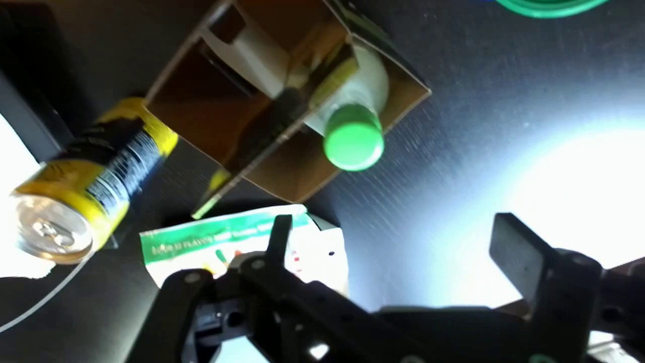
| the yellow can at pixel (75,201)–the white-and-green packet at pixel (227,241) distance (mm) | 196 |
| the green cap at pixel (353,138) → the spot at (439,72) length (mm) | 190 |
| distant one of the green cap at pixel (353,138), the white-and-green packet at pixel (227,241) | white-and-green packet |
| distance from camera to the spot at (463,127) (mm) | 343 |
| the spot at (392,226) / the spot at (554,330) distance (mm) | 338 |
